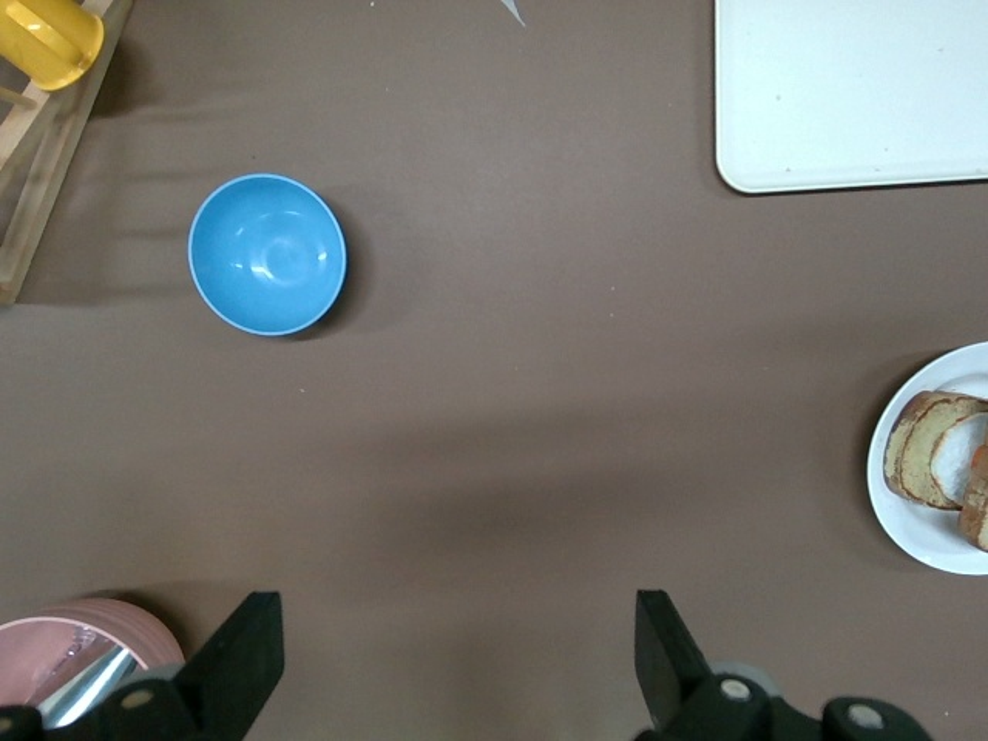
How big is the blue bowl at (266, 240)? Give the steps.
Physical size ~ 13.6 cm
Edges: (267, 175), (267, 334)
Size in the image = 334 - 175 = 159 px
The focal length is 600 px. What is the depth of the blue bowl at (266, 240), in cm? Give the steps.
Depth = focal length * physical size / size in the image = 600 * 13.6 / 159 = 51.3 cm
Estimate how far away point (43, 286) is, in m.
0.565
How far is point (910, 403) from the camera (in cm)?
54.2
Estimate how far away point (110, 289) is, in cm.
56.4
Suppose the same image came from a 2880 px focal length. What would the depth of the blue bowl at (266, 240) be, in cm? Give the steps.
Depth = focal length * physical size / size in the image = 2880 * 13.6 / 159 = 246.3 cm
